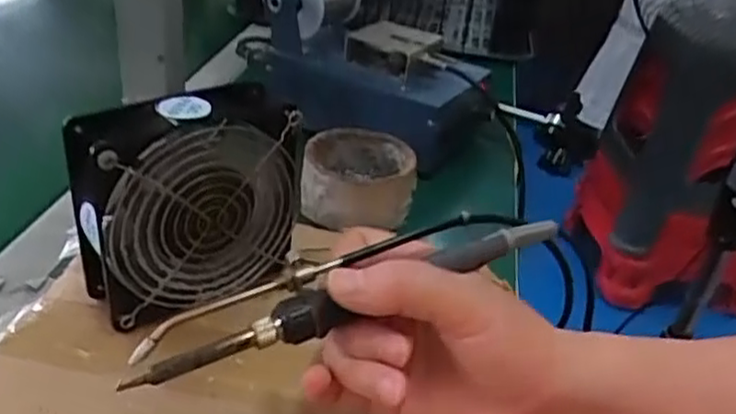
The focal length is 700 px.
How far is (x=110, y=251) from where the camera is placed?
1.236 ft

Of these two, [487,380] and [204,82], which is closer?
[487,380]

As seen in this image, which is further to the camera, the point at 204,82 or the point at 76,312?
the point at 204,82

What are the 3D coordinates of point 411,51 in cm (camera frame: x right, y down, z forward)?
(3.9, -14.0, 62.7)

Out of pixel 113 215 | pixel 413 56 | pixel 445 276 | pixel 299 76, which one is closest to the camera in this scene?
pixel 445 276

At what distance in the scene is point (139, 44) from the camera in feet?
1.962

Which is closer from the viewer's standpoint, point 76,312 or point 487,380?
point 487,380

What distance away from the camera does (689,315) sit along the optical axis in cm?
89.1

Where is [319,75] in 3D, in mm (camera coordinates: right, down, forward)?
(-47, -129, 684)

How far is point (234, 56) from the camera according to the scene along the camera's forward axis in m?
0.755

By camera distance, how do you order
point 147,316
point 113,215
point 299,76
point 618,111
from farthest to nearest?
point 618,111 > point 299,76 > point 147,316 > point 113,215

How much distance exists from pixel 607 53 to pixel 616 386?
54.47 inches

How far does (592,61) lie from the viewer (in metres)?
1.523

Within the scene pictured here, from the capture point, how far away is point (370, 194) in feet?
1.667

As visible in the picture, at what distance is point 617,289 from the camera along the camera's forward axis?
161.7 centimetres

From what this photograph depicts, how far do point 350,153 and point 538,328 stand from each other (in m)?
0.294

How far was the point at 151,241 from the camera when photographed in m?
0.382

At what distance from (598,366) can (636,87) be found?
116.5 centimetres

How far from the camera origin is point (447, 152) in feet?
1.939

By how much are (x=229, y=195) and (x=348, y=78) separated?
0.295m

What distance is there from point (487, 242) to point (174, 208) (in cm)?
16.9

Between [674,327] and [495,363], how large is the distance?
696 mm

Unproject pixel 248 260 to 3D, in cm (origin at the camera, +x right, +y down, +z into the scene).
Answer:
(-7.3, 3.3, 42.7)
